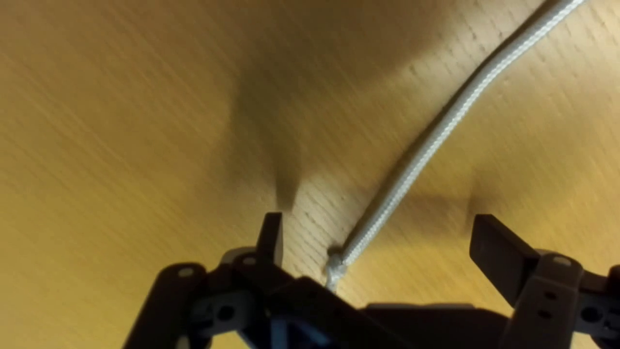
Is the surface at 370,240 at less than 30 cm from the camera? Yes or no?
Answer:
yes
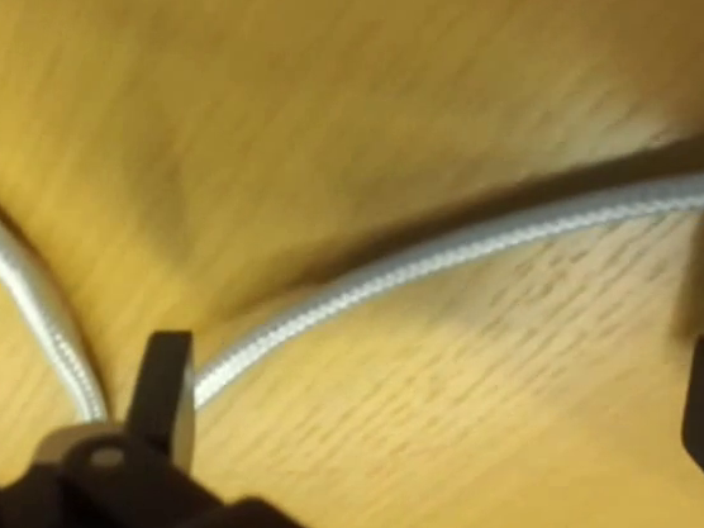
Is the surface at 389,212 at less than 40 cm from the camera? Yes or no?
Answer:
yes
